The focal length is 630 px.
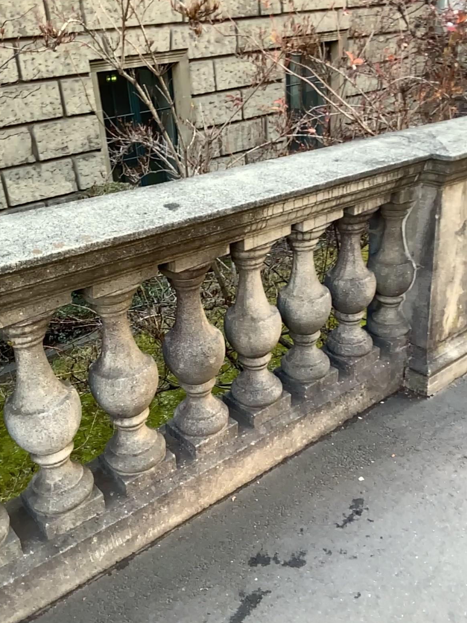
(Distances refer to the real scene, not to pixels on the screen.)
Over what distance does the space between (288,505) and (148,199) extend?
113 cm

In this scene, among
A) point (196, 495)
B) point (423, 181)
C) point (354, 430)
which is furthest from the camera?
point (354, 430)

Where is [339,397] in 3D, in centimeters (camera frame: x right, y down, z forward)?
(41, 33, 247)

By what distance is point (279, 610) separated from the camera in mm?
1785

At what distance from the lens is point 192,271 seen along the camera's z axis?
1.87m

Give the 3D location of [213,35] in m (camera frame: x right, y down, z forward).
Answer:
(-0.08, -1.17, 2.62)

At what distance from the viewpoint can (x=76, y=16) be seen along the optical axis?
2135 mm

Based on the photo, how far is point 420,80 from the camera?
3.05 m

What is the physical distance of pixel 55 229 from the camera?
4.94 feet

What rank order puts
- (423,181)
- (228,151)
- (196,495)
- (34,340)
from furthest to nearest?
(228,151)
(423,181)
(196,495)
(34,340)

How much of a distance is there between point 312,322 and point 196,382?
53cm

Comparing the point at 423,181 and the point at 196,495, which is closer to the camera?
the point at 196,495

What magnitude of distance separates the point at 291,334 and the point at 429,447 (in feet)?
2.22

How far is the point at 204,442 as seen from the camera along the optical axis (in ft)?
6.92

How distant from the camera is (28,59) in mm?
2212

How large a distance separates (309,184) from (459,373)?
1.33m

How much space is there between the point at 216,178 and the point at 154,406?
1053mm

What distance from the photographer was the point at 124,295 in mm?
1725

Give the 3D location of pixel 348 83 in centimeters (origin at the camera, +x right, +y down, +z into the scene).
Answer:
(55, -109, 296)

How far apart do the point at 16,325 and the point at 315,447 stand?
1281 mm

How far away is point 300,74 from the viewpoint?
9.35ft

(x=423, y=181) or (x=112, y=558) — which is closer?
(x=112, y=558)

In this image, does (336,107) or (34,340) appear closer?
(34,340)
